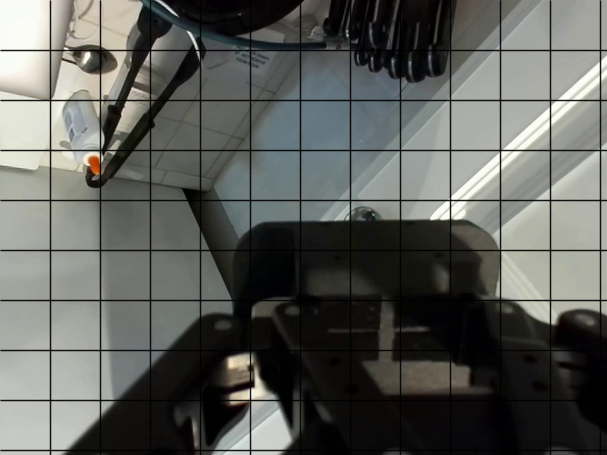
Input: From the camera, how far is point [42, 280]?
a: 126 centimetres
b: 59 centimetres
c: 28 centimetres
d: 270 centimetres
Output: b
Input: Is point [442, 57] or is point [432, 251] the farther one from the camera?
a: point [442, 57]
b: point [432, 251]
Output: a
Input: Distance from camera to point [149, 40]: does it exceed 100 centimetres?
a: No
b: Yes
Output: a
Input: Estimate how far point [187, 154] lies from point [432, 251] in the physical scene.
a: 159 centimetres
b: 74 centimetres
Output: b
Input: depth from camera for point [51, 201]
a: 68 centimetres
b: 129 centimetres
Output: a
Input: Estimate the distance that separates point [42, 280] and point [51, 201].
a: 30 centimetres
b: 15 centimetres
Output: b
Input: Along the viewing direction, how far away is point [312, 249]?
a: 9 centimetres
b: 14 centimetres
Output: b
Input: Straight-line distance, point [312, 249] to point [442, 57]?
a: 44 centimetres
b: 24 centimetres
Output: a
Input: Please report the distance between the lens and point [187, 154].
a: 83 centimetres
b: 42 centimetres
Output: a
